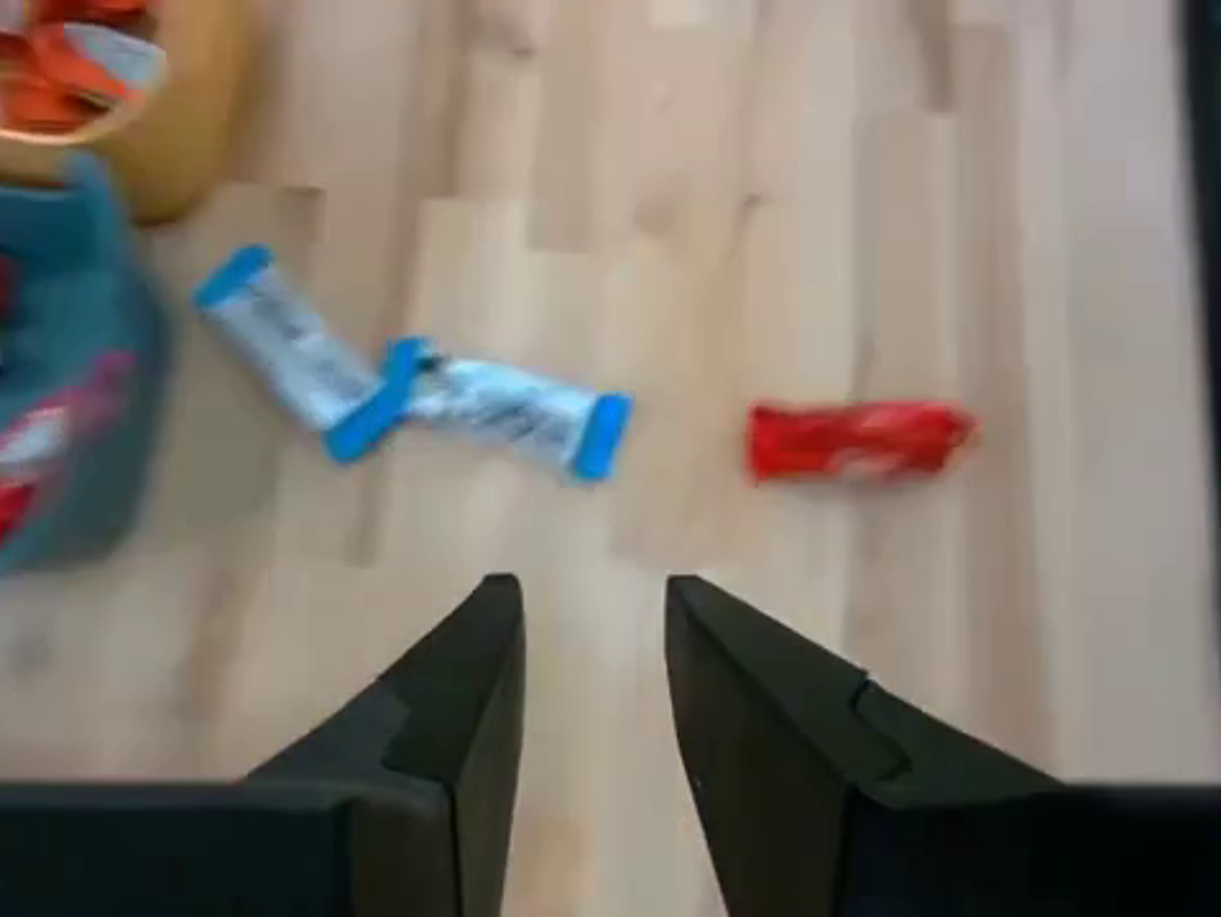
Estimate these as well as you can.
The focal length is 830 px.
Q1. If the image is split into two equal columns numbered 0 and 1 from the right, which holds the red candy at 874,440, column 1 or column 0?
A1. column 0

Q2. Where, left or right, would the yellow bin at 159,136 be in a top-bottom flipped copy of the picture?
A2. left

